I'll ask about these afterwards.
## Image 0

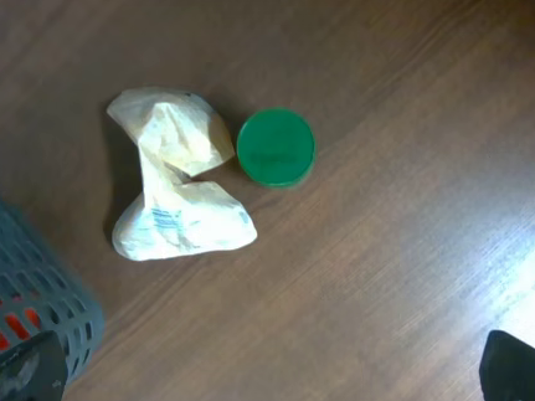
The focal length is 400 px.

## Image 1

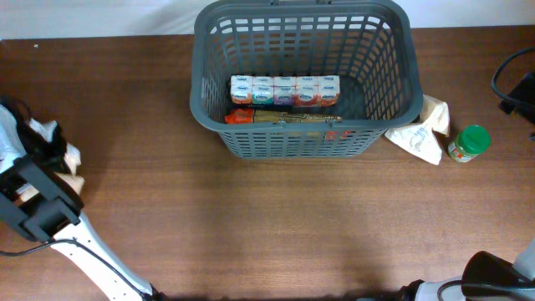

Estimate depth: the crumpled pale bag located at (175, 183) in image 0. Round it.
37 centimeters.
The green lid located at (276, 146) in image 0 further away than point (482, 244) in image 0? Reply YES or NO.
NO.
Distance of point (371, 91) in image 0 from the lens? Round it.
42 centimeters.
